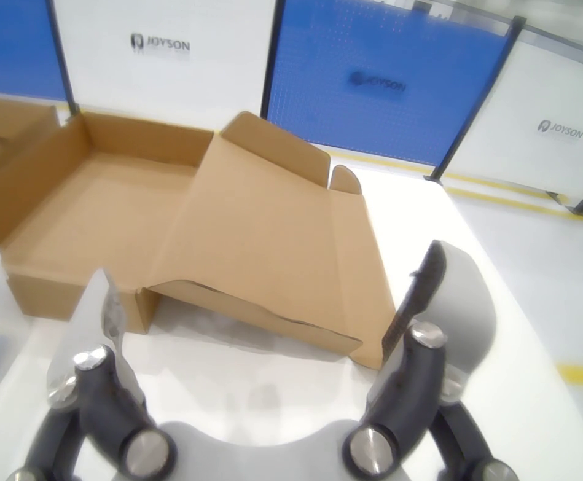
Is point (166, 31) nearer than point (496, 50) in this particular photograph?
Yes

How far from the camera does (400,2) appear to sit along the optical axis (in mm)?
1868

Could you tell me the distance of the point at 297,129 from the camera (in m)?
2.38

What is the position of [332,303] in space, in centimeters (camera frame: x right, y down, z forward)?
(4.2, 6.9, 32.7)

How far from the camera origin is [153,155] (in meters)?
0.48

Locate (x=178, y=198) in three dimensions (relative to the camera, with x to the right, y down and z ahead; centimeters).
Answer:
(-16.9, -6.2, 42.6)

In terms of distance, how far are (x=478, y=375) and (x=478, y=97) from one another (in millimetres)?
2594

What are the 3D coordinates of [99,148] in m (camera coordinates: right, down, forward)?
(-0.322, -0.155, 0.468)

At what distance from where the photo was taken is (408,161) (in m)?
2.62

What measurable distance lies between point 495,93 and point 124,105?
284.2cm

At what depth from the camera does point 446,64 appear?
2.12 metres

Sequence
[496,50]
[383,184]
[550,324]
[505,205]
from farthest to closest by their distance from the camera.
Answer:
[505,205], [496,50], [550,324], [383,184]

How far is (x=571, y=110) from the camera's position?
2.38m

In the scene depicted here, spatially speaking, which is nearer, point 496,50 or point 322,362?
point 322,362

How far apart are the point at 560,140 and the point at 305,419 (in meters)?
3.38

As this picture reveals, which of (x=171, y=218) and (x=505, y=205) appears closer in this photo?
(x=171, y=218)

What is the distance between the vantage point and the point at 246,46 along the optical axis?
6.533 feet

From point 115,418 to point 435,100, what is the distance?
2.71 meters

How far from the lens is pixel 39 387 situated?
216 millimetres

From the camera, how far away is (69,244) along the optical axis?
32.6cm

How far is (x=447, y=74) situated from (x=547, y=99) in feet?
2.89

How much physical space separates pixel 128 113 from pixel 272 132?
2.37m

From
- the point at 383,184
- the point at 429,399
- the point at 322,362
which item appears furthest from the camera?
the point at 383,184
